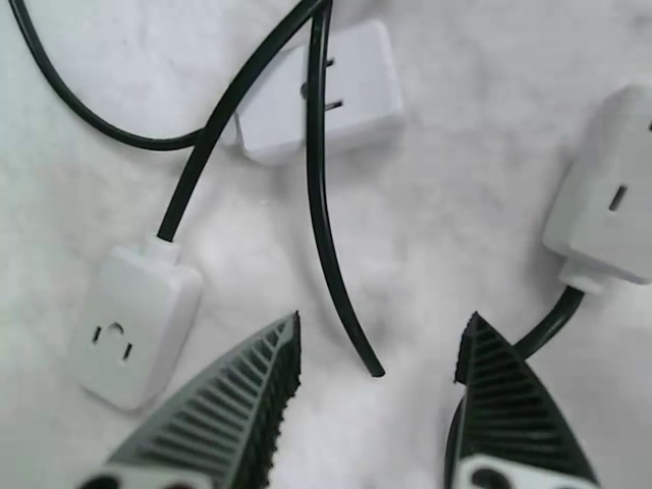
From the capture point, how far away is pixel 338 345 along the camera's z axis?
0.14m

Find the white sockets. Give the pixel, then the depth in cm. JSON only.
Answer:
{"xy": [133, 324], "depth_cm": 13.0}

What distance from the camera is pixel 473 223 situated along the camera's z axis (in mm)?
131

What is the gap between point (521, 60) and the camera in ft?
0.41

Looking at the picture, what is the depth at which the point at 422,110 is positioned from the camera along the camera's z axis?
129 mm

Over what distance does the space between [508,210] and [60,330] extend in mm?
146

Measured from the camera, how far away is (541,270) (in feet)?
0.42

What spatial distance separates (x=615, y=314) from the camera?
0.13 meters

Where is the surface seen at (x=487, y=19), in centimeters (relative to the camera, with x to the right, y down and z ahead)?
(4.5, -5.9, 12.4)

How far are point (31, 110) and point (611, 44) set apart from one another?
170 millimetres

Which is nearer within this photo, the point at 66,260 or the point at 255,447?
the point at 255,447

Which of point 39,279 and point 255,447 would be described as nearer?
point 255,447

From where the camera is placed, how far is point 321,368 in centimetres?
14.2

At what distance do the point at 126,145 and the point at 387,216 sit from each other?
0.273 feet

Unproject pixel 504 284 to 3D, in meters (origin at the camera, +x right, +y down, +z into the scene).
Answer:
(0.053, 0.013, 0.131)

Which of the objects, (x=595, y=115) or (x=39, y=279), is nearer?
(x=595, y=115)

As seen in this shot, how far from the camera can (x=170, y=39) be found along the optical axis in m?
0.14
